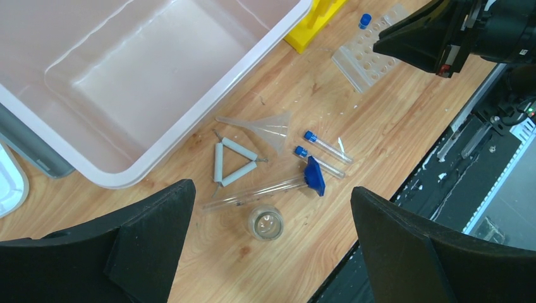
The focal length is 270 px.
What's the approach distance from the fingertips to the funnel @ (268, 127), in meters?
0.210
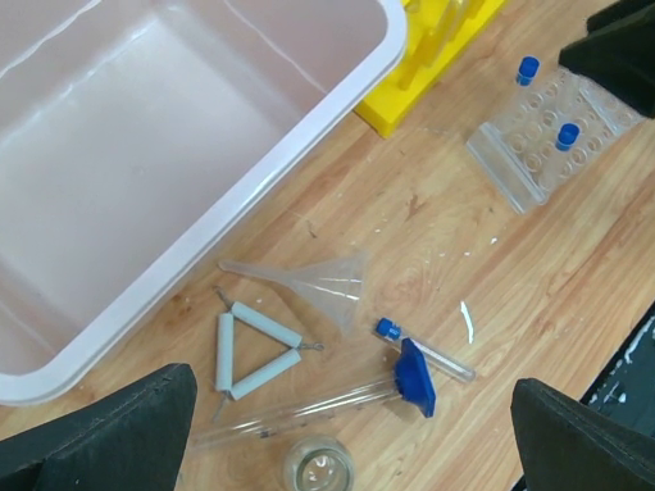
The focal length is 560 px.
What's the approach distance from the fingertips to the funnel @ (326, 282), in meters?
0.205
